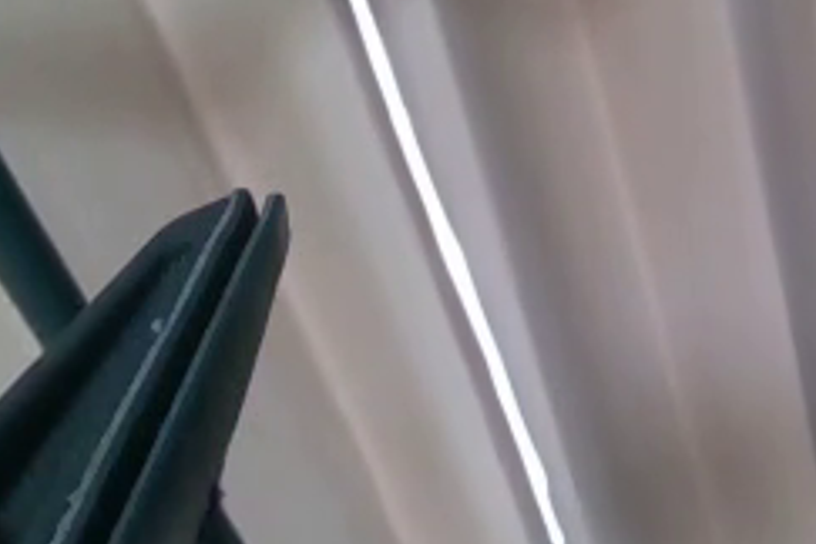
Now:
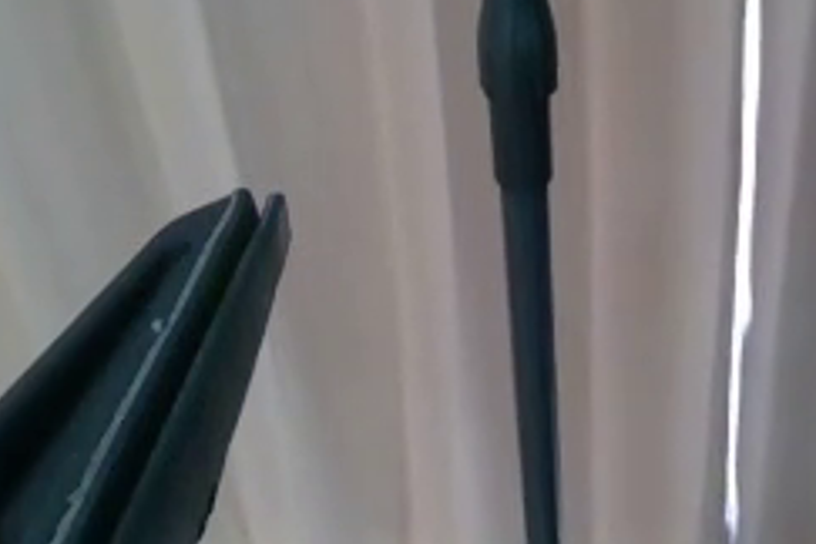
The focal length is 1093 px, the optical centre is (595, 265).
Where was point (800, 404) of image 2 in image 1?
[621, 532]
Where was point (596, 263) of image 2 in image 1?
[364, 477]
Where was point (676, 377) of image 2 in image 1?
out of view
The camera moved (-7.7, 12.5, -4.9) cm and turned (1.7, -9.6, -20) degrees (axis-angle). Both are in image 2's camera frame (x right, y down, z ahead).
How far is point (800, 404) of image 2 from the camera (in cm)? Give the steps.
In image 1: (621, 532)
Lens distortion: small
Corrected for the turn = (621, 532) rotated by (-1.7, 9.6, 20) degrees = (702, 594)
Disparity in y = 594 - 404 = 190 px
Pixels from centre = 594 - 265 = 329 px
Depth = (focal length * move down - pixels from centre * move ahead) / disparity = (1093 * 12.5 - 329 * (-4.9)) / 190 = (13662.5 - (-1612.1)) / 190 = 15274.6 / 190 = 80.4 cm
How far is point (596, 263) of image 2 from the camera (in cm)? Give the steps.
In image 1: (364, 477)
Lens distortion: small
Corrected for the turn = (364, 477) rotated by (-1.7, 9.6, 20) degrees = (484, 445)
Disparity in y = 445 - 263 = 182 px
Pixels from centre = 445 - 265 = 180 px
Depth = (focal length * move down - pixels from centre * move ahead) / disparity = (1093 * 12.5 - 180 * (-4.9)) / 182 = (13662.5 - (-882)) / 182 = 14544.5 / 182 = 79.9 cm
